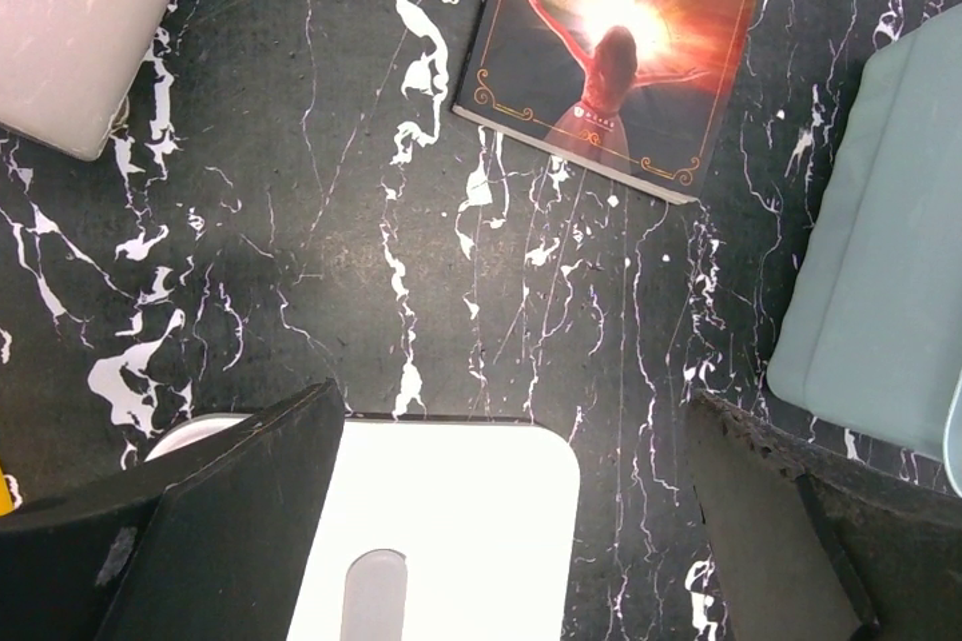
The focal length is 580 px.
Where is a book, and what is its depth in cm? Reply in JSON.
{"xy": [596, 76], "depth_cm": 30.8}
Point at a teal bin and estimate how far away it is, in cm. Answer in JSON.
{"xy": [938, 321], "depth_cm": 27.6}
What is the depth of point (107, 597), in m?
0.065
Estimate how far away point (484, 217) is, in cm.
30.4
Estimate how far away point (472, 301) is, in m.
0.306
